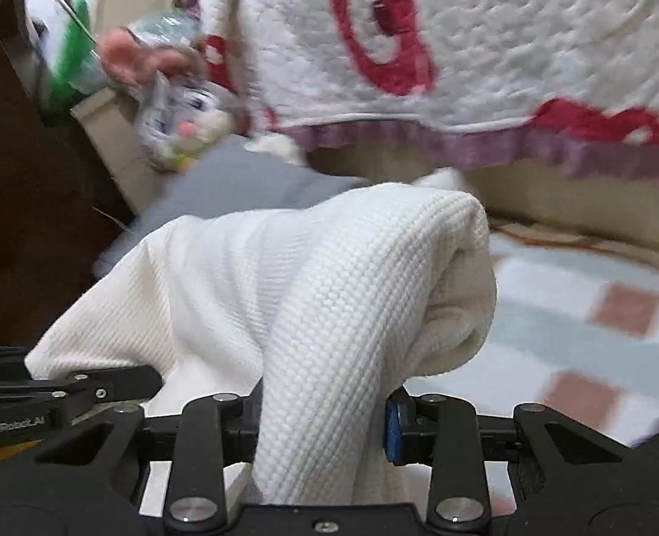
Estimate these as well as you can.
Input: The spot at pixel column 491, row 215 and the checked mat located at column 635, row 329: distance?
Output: ~27.9 cm
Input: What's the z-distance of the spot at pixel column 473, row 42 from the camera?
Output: ~43.8 cm
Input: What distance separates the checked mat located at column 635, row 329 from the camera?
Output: ~35.9 cm
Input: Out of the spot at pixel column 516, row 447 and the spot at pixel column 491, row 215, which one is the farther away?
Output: the spot at pixel column 491, row 215
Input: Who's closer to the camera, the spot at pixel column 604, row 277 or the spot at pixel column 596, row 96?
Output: the spot at pixel column 596, row 96
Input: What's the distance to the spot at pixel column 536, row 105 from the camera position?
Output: ~43.9 cm
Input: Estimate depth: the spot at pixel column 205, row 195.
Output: ~49.2 cm
